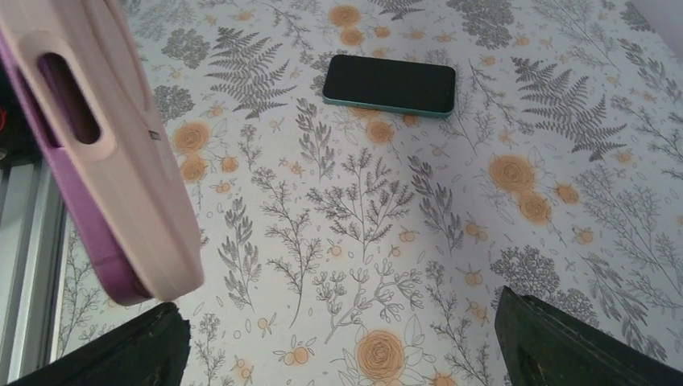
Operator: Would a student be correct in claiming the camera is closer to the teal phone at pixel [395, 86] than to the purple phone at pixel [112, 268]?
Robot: No.
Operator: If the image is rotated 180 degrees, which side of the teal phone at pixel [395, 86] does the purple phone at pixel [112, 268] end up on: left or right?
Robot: Right.
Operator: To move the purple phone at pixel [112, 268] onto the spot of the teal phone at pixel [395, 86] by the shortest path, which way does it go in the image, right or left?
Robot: Right.
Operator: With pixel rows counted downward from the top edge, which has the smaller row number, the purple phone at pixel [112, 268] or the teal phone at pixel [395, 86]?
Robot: The teal phone.
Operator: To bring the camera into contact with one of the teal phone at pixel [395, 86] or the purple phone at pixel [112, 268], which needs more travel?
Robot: The teal phone.
